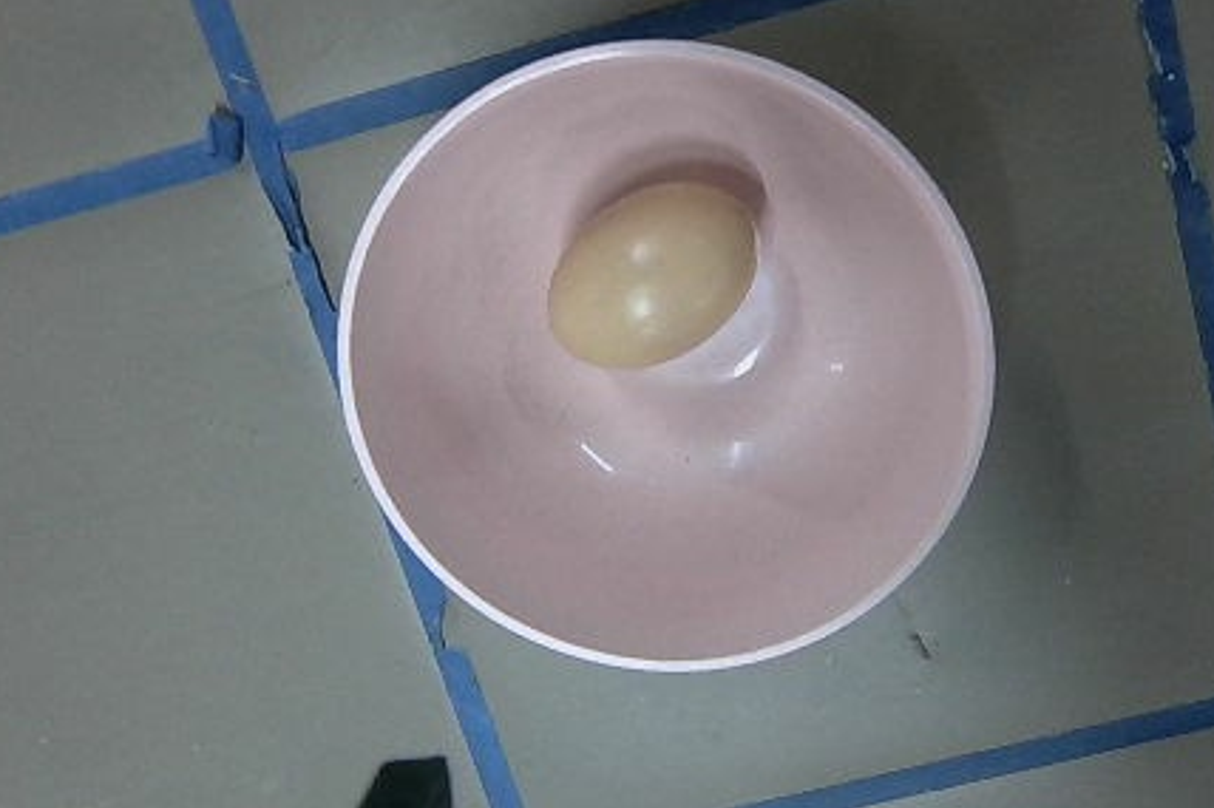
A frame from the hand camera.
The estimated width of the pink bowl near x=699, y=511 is 5.9 inches.
